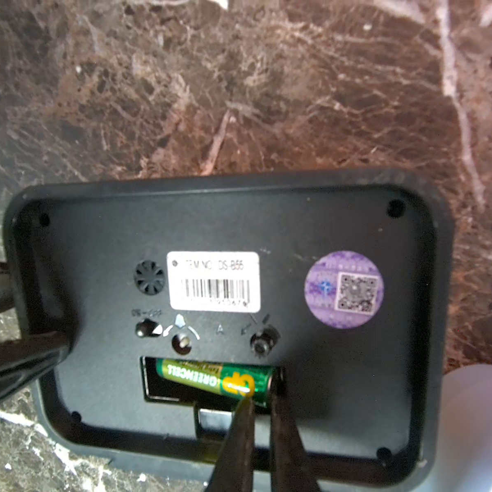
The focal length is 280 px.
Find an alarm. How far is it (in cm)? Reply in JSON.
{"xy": [252, 294], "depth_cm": 9.1}
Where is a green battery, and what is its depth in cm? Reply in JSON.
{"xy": [215, 377], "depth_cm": 9.8}
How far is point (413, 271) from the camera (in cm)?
8.0
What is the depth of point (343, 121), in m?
0.110
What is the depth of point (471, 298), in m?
0.112
